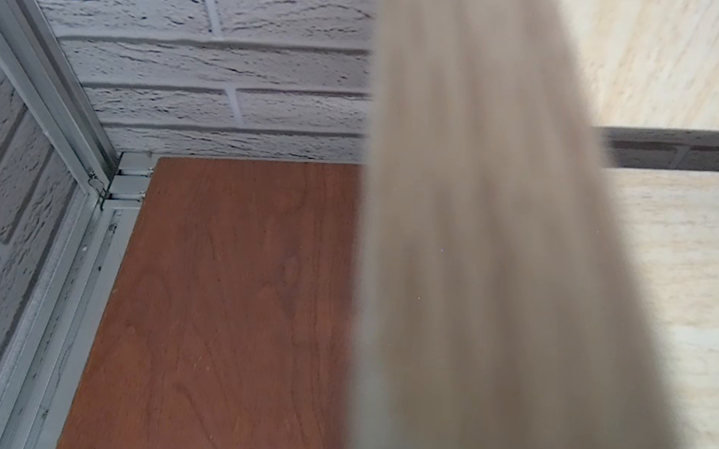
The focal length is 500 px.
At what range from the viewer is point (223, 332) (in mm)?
419

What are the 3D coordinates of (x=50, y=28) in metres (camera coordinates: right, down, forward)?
(-0.258, -0.155, 0.453)

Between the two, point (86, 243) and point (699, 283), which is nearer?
point (699, 283)

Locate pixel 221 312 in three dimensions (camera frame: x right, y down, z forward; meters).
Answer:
(-0.111, 0.069, 0.429)

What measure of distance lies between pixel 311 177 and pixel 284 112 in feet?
0.208

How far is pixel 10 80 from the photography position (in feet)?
1.457

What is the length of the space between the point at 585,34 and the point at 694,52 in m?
0.028

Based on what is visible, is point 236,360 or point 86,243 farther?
point 86,243

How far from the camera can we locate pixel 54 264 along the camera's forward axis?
1.635 ft

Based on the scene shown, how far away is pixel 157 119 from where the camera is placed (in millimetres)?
522

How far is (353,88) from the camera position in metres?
0.468

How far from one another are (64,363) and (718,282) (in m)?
0.476

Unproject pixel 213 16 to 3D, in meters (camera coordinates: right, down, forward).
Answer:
(-0.117, -0.160, 0.429)

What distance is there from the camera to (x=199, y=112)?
1.666 feet

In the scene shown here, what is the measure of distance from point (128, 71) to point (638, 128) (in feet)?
1.504

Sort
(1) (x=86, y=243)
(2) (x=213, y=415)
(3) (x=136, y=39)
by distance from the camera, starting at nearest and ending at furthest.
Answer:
(2) (x=213, y=415), (3) (x=136, y=39), (1) (x=86, y=243)

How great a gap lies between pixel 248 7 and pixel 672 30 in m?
0.366

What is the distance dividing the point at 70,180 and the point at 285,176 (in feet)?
0.703

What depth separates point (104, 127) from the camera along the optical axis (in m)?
0.536

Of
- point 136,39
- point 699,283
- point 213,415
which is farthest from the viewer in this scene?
point 136,39

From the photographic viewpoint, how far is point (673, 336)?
0.421 ft

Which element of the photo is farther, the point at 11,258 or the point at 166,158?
the point at 166,158

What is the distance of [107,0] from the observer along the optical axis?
0.428 metres
